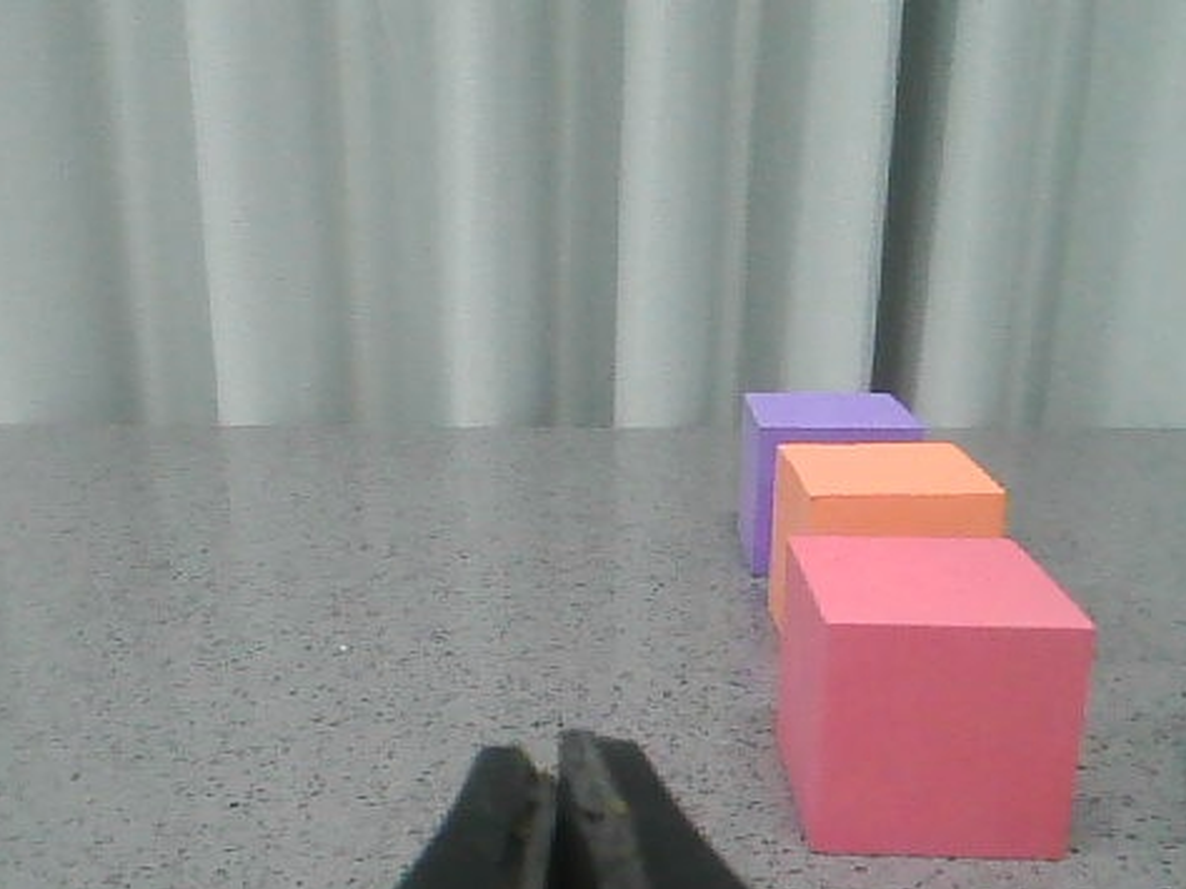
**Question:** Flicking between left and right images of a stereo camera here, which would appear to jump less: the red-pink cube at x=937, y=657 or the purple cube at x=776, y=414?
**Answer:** The purple cube.

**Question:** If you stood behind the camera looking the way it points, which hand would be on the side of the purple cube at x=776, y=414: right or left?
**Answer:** Right.

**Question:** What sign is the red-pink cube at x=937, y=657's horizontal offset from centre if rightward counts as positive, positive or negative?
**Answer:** Positive.

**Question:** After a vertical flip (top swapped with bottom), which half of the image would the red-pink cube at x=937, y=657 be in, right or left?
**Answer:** Right.

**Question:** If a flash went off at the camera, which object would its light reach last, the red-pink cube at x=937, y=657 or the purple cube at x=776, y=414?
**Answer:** The purple cube.

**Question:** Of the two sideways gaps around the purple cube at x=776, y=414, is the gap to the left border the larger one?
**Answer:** Yes.

